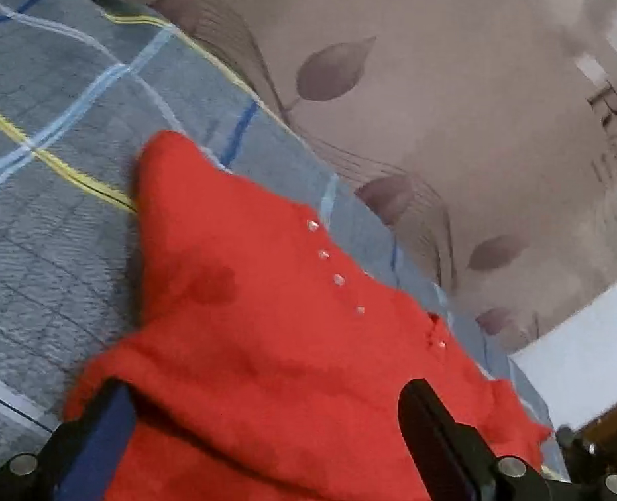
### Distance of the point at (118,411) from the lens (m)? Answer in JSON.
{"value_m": 0.092}

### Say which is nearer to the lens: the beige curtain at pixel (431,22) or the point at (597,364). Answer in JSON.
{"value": "beige curtain at pixel (431,22)"}

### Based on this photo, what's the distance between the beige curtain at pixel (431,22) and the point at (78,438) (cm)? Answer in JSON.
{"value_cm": 39.7}

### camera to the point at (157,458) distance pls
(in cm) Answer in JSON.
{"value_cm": 10.7}

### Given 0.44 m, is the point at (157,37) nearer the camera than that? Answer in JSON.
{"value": true}

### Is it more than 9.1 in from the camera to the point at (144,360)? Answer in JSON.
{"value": false}

